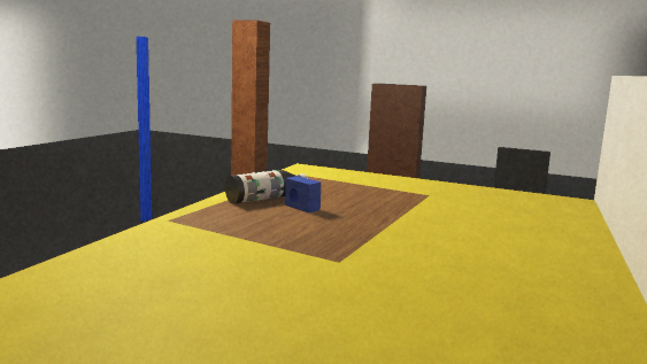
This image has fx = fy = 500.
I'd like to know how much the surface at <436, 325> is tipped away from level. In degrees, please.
0

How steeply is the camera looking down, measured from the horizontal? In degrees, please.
13

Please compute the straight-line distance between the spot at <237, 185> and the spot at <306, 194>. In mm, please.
147

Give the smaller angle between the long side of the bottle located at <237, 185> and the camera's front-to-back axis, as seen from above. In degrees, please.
51

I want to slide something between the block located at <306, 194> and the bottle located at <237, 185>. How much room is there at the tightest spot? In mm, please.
33

